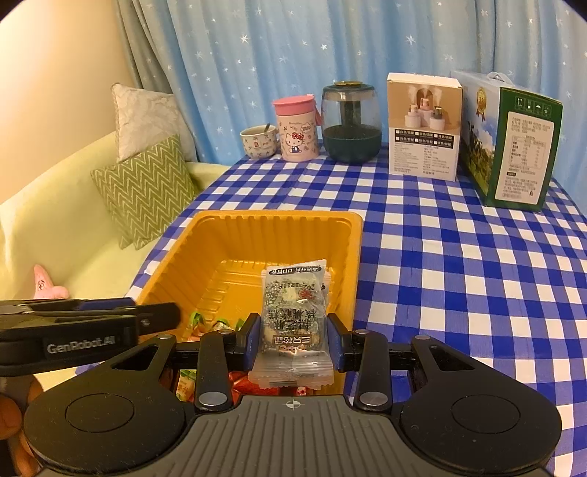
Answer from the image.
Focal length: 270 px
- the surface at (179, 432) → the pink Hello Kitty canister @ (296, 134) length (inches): 22.8
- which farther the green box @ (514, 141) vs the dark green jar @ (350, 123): dark green jar
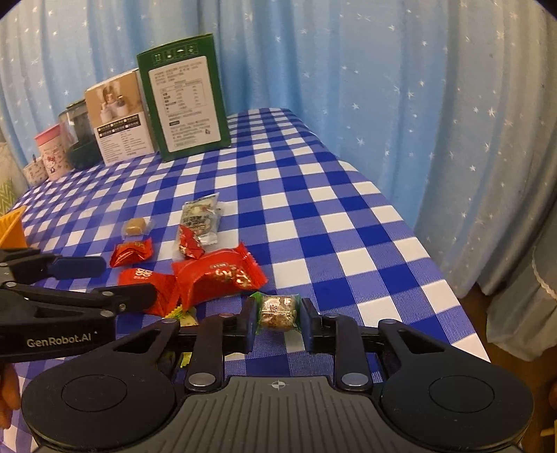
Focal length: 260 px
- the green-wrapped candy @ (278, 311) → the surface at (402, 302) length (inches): 4.2
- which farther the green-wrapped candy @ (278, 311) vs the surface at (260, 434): green-wrapped candy @ (278, 311)
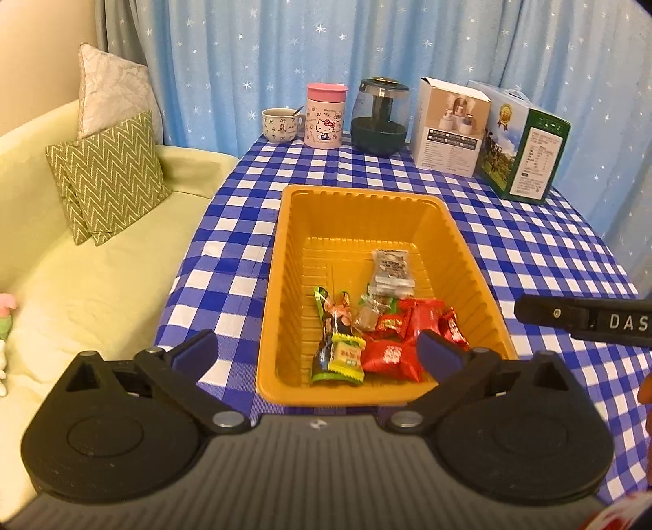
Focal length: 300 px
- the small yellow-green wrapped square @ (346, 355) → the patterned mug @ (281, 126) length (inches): 21.0
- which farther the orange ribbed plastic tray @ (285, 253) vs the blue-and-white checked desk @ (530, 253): blue-and-white checked desk
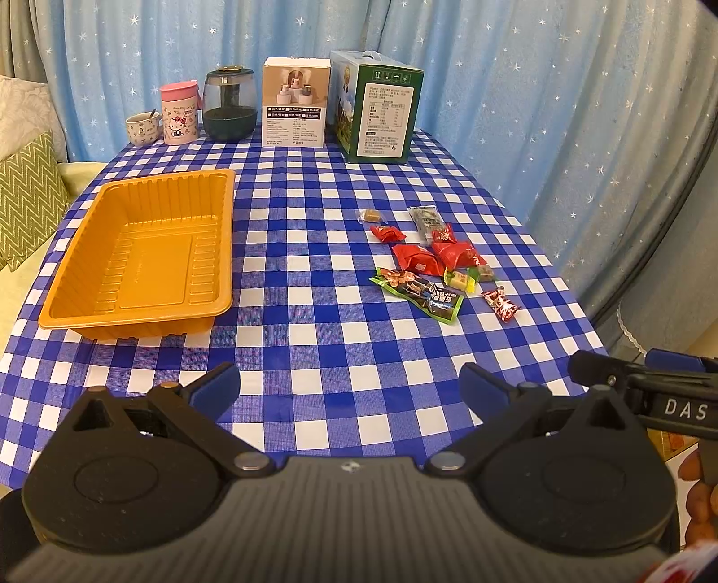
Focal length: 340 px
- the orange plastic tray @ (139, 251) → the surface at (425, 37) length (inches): 31.3
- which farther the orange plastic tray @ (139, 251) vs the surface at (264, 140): surface at (264, 140)
